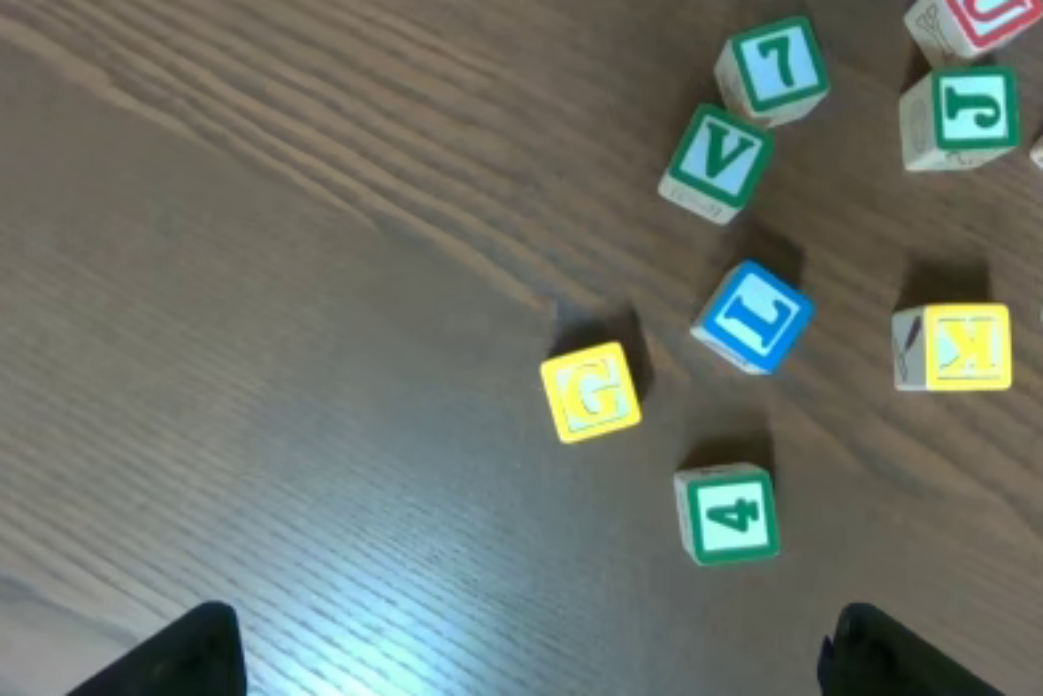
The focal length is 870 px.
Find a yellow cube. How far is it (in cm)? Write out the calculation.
Position in the image: (587, 378)
Opposite edges: (578, 351), (603, 435)
Span in pixels = √((603 − 578)² + (435 − 351)²) = 88 px
Actual span ≈ 3.1 cm
Distance = focal length × actual span / span in pixels = 870 × 3.1 / 88 = 30.6 cm
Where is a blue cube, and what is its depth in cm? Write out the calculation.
Position in the image: (760, 312)
Opposite edges: (727, 360), (779, 282)
Span in pixels = √((779 − 727)² + (360 − 282)²) = 94 px
Actual span ≈ 3.3 cm
Distance = focal length × actual span / span in pixels = 870 × 3.3 / 94 = 30.5 cm
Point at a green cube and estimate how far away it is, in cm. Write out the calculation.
Position in the image: (723, 495)
Opposite edges: (721, 466), (733, 561)
Span in pixels = √((733 − 721)² + (561 − 466)²) = 96 px
Actual span ≈ 3.4 cm
Distance = focal length × actual span / span in pixels = 870 × 3.4 / 96 = 30.8 cm
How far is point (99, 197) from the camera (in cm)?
34.7
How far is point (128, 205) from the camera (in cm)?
34.6
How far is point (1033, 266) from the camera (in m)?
0.334
